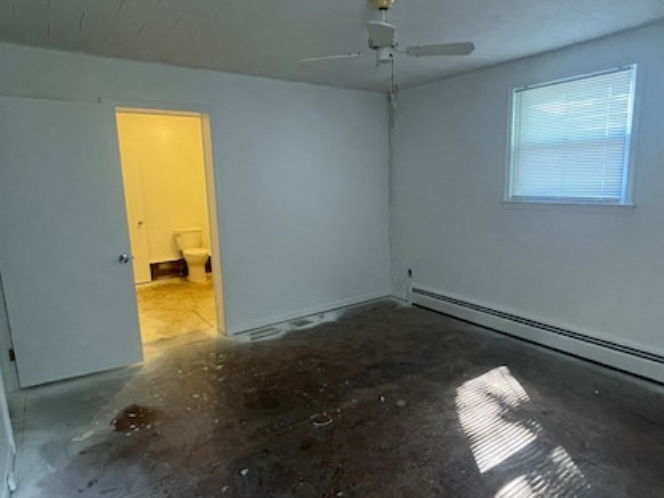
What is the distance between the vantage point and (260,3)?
2.36 metres

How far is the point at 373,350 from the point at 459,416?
1160mm

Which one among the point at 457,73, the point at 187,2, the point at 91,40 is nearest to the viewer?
the point at 187,2

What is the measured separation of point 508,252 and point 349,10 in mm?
2528

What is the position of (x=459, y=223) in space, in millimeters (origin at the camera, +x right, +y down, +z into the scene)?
(1329, -257, 4314)

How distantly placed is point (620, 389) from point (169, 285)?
5.51 m

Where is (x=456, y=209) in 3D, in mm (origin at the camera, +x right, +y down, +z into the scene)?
(1301, -406, 4335)

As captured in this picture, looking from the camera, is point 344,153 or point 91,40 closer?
point 91,40

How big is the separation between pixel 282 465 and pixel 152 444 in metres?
0.82

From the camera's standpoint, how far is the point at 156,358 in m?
3.68

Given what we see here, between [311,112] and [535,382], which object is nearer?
[535,382]

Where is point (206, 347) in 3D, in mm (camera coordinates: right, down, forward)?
(-1132, 906, 3884)

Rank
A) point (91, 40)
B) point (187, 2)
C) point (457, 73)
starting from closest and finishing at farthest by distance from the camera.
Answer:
1. point (187, 2)
2. point (91, 40)
3. point (457, 73)

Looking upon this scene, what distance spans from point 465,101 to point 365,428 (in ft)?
10.4

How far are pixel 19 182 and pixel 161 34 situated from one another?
4.72ft

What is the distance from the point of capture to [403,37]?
2.92 m

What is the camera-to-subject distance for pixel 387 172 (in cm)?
508

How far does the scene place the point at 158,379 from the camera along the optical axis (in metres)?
3.30

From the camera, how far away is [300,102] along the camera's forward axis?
4.32m

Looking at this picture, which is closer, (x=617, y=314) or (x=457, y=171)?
(x=617, y=314)

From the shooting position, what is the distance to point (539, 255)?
3.63 m

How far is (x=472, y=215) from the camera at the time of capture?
4179mm

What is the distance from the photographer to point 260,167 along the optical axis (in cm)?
416
